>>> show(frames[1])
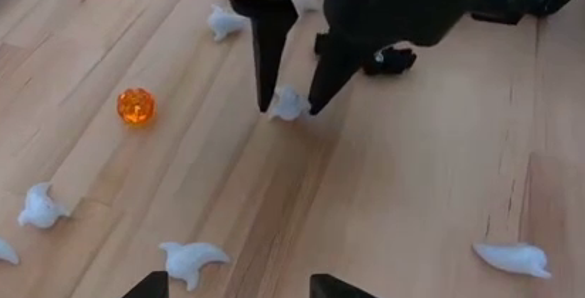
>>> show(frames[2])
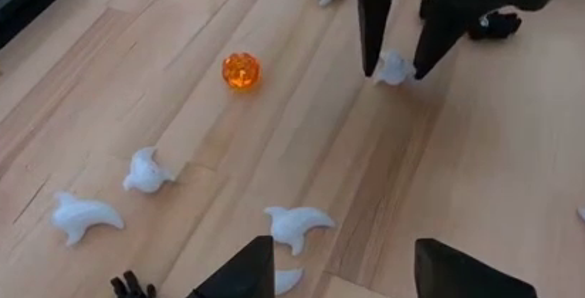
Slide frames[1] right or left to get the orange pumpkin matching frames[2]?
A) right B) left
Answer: A)
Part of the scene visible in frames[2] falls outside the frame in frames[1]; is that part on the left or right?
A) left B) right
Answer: A)
